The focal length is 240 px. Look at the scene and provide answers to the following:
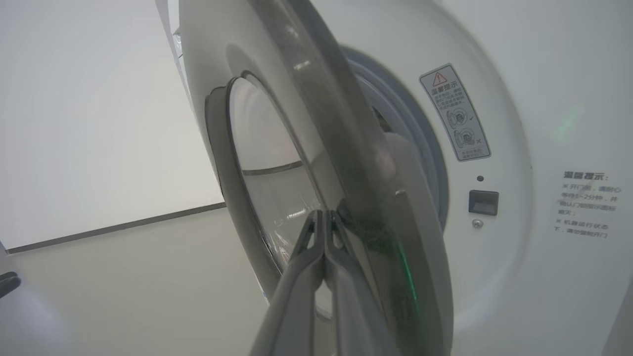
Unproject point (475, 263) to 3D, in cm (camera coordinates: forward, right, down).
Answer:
(23.8, 16.1, 6.6)

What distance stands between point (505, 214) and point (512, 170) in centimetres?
4.0

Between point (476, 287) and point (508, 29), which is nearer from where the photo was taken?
point (508, 29)

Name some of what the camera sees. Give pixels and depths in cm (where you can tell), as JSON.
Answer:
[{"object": "grey gasket", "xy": [400, 104], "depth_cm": 22.4}, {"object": "door", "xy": [316, 123]}]

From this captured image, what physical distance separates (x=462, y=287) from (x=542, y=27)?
0.234 metres

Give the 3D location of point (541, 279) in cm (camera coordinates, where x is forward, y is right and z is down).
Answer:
(19.0, 18.5, 6.7)

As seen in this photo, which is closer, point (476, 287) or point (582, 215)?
point (582, 215)

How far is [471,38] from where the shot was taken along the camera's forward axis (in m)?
0.166

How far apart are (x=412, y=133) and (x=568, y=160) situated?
11.3 centimetres

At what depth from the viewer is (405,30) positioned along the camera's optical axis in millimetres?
197

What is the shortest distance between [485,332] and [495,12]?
28.2 cm

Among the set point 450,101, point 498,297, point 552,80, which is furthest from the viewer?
point 498,297

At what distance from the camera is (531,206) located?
184mm

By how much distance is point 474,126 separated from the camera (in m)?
0.192

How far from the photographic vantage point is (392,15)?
19.8 centimetres

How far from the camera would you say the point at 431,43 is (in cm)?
18.8

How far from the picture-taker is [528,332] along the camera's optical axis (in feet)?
0.687

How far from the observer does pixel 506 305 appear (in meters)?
0.222
